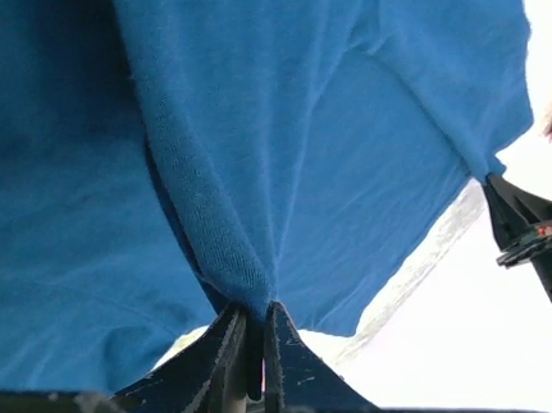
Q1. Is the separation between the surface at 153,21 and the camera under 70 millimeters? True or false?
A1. false

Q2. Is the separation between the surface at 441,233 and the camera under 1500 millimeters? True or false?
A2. true

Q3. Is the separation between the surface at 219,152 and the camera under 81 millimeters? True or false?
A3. false

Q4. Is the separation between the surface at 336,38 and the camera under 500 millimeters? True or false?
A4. true

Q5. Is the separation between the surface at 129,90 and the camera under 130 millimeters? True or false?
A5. false

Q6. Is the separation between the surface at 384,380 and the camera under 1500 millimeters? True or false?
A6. true

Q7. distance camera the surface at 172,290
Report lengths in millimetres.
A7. The surface at 172,290 sits about 277 millimeters away.

